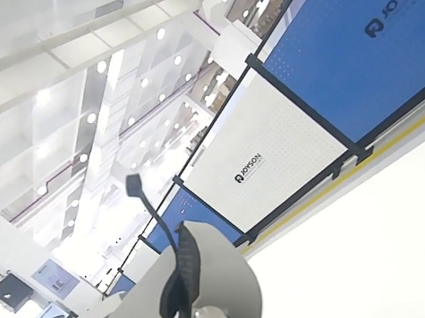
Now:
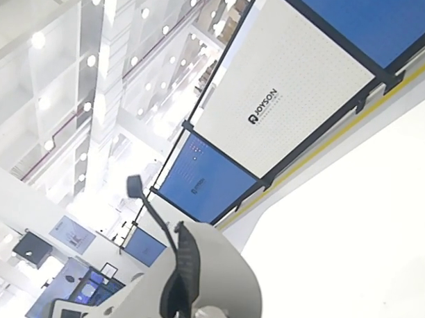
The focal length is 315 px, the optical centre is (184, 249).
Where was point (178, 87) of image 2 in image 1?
[171, 146]
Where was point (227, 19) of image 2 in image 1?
[217, 93]
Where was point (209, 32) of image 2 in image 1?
[201, 103]
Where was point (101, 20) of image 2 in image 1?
[104, 85]
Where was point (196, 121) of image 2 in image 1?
[186, 177]
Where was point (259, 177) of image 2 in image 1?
[244, 231]
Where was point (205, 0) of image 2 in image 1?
[198, 76]
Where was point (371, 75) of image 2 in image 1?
[345, 148]
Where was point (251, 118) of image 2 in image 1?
[237, 178]
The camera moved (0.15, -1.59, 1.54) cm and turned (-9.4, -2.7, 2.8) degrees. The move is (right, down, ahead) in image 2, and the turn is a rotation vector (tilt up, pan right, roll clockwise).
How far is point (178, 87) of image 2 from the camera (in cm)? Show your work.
Same point in image 1: (171, 146)
Lens distortion: small
Without the rotation = (171, 146) rotated by (9.4, 2.7, -2.8) degrees = (179, 86)
Parallax in x = 179 − 178 = 1 px, too small to triangulate
Estimated depth ≈ 810.2 cm
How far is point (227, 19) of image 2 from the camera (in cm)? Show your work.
Same point in image 1: (217, 93)
Lens distortion: small
Without the rotation = (217, 93) rotated by (9.4, 2.7, -2.8) degrees = (227, 19)
Parallax in x = 227 − 227 = 0 px, too small to triangulate
Estimated depth ≈ 806.6 cm
